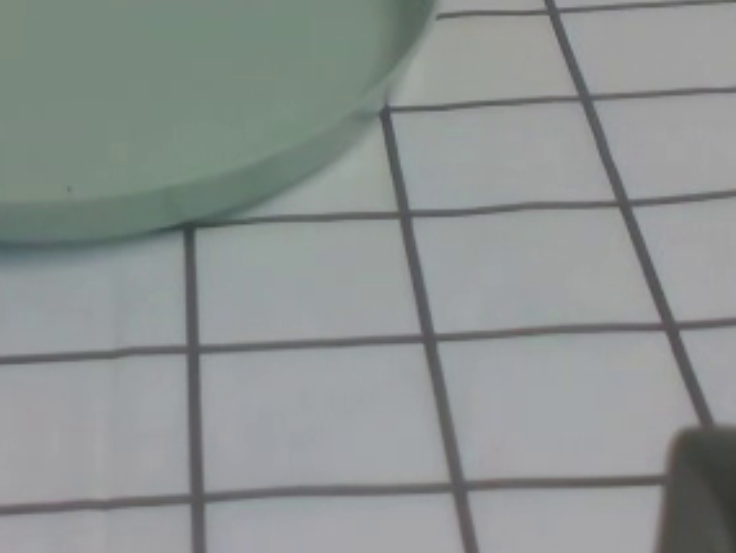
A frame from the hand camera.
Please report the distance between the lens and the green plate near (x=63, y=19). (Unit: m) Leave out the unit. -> 0.407
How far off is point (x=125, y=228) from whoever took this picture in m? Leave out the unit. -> 0.337
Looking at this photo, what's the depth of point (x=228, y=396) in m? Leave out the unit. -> 0.309
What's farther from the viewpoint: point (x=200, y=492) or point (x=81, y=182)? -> point (x=81, y=182)
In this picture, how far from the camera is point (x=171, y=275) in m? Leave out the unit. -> 0.336
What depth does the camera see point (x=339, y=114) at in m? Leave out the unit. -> 0.353
